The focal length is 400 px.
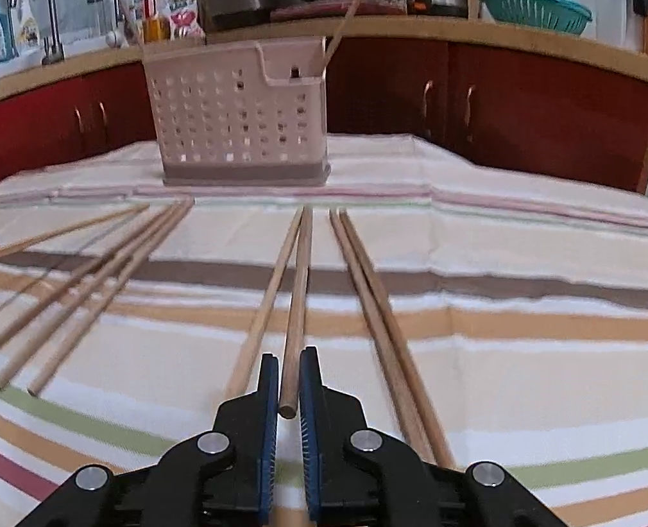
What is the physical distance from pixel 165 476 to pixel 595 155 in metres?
0.704

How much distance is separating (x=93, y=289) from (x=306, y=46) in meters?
0.305

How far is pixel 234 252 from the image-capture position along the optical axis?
284mm

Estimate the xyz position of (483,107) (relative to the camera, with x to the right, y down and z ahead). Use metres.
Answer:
(0.286, -0.272, 0.617)

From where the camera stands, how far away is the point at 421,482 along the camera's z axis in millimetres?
62

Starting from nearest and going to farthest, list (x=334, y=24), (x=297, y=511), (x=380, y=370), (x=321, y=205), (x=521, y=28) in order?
(x=297, y=511), (x=380, y=370), (x=321, y=205), (x=521, y=28), (x=334, y=24)

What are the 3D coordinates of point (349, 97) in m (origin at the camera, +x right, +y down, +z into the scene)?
(0.059, -0.350, 0.781)

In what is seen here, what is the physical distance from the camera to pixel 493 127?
624 mm

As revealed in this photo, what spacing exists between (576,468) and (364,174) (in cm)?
34.1

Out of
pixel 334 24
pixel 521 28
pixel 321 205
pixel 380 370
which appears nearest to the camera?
pixel 380 370

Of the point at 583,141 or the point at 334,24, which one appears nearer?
the point at 583,141

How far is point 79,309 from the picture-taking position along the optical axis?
228 millimetres

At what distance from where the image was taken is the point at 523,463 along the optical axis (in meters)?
0.137

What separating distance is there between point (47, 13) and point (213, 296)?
1527 millimetres

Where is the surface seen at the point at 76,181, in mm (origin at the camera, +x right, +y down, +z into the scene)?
(-338, -115, 456)

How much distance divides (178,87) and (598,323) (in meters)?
0.410

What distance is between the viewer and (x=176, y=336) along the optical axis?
209 mm

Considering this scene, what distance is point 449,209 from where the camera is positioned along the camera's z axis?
0.335 meters

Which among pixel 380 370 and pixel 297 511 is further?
pixel 380 370

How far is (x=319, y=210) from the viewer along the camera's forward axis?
34.0 cm

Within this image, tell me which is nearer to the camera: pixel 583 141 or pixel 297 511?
pixel 297 511

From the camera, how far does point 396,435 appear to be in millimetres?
157

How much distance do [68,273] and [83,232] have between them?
0.075m
